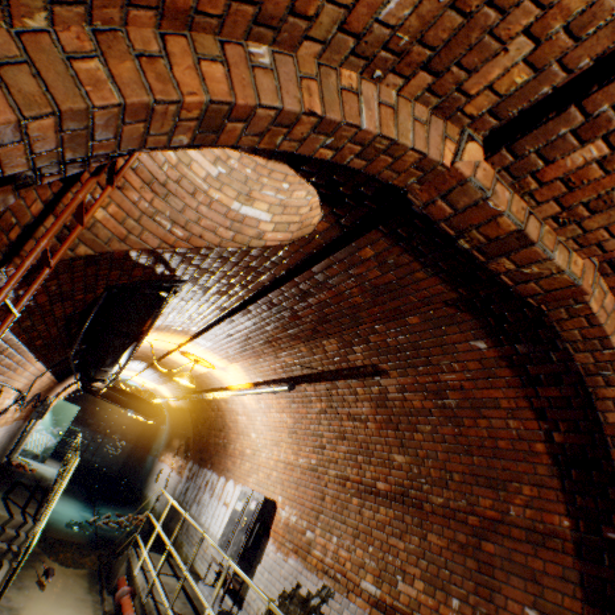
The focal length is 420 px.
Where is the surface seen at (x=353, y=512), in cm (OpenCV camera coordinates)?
(62, 273, 537)

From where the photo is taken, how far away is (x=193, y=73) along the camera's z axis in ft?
4.56

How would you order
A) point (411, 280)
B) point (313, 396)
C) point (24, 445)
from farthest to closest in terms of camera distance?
point (24, 445), point (313, 396), point (411, 280)

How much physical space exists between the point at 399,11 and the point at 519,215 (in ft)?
3.38

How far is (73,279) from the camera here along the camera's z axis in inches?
137

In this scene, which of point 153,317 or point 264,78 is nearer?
point 264,78

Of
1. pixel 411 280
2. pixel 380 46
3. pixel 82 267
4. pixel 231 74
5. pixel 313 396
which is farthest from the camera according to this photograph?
pixel 313 396

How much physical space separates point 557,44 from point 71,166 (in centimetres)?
194

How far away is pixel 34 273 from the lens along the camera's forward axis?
2931 millimetres

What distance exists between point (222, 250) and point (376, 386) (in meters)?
2.33

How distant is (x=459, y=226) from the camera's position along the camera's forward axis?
2.13 m

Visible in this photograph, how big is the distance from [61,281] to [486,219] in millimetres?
3067

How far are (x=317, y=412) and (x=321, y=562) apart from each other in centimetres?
203

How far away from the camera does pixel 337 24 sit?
148cm

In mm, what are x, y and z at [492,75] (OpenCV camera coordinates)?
(727, -893, 1647)

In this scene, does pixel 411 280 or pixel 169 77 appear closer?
pixel 169 77

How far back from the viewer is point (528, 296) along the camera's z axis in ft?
7.74

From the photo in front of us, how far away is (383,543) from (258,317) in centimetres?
300

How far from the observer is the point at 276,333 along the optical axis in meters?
5.19

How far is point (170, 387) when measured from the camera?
48.4ft

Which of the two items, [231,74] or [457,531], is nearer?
[231,74]

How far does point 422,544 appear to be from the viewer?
13.6ft

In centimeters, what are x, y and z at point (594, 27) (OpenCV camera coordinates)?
(96, -93, 140)
